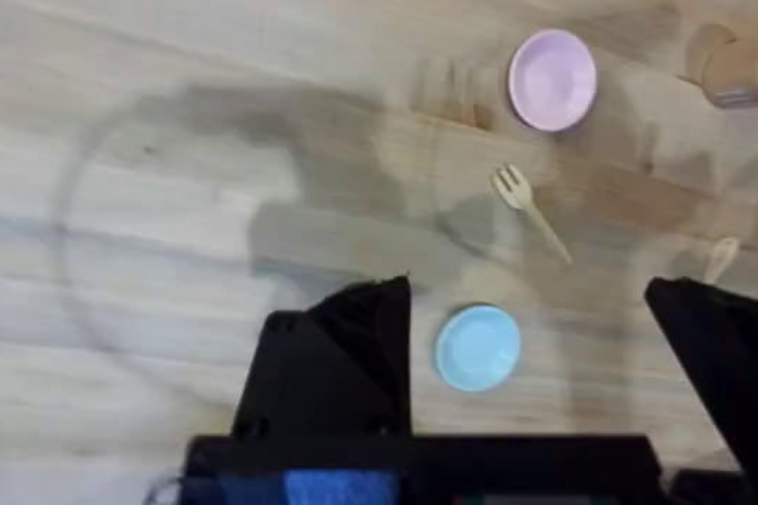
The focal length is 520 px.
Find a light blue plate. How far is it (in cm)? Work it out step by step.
Position in the image: (478, 345)
Edge pixels: (477, 306), (477, 391)
Size in pixels = 391 - 306 = 85 px
True size ≈ 7.8 cm
Depth = focal length * true size / size in pixels = 520 * 7.8 / 85 = 47.7 cm
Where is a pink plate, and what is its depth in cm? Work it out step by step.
Position in the image: (551, 70)
Edge pixels: (552, 30), (552, 130)
Size in pixels = 130 - 30 = 100 px
True size ≈ 7.8 cm
Depth = focal length * true size / size in pixels = 520 * 7.8 / 100 = 40.6 cm
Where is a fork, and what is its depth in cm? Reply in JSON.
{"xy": [509, 182], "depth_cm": 44.1}
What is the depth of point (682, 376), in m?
0.543
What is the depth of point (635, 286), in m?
0.502
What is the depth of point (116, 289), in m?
0.376
